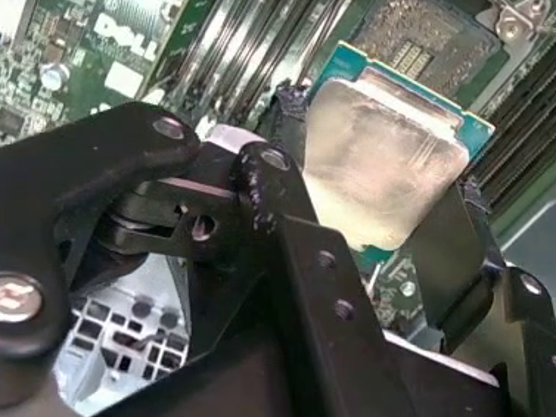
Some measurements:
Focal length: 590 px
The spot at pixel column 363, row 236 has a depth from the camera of 158 mm.
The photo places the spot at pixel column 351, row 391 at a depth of 66 mm.
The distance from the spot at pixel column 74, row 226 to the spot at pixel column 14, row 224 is 13 mm.
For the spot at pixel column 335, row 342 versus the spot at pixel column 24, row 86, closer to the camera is the spot at pixel column 335, row 342.
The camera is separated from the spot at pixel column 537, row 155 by 248 mm.
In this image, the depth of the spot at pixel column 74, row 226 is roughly 85 mm.
